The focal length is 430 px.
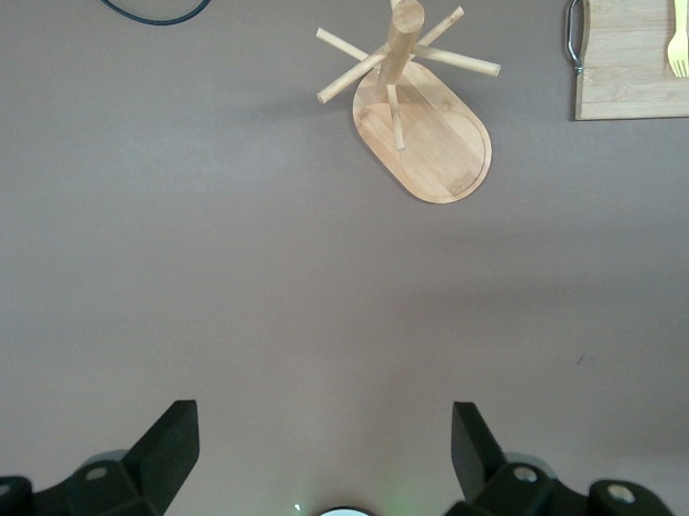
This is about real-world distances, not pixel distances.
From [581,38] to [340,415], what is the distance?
2.138 ft

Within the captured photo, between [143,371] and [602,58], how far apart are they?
812 mm

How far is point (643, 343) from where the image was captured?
654 mm

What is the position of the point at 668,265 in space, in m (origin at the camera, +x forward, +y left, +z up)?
(0.633, -0.486, -0.011)

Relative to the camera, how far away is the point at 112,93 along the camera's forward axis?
2.016 feet

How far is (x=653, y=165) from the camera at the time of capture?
609 mm

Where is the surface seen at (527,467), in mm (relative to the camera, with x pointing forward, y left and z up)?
(107, -46, -53)

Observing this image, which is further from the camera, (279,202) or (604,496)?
(279,202)

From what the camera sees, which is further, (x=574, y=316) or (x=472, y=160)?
(x=574, y=316)

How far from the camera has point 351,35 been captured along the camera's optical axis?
1.945ft

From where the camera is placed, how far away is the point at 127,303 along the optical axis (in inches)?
26.20

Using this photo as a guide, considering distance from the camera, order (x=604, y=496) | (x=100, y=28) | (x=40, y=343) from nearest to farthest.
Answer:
(x=604, y=496), (x=100, y=28), (x=40, y=343)

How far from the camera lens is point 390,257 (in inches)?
25.30

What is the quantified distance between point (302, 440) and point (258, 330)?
198mm

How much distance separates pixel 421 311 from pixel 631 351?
33.6cm

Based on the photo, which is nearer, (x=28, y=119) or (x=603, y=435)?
(x=28, y=119)

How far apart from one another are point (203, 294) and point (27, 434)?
0.388m

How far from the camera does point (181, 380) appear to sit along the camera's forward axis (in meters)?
0.685

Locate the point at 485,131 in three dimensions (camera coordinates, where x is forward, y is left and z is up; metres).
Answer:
(0.601, -0.198, 0.177)

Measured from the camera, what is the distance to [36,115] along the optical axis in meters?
0.622

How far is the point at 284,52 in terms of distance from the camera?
0.599 meters

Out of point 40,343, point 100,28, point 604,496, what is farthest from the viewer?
point 40,343

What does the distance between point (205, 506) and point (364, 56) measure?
2.412 feet
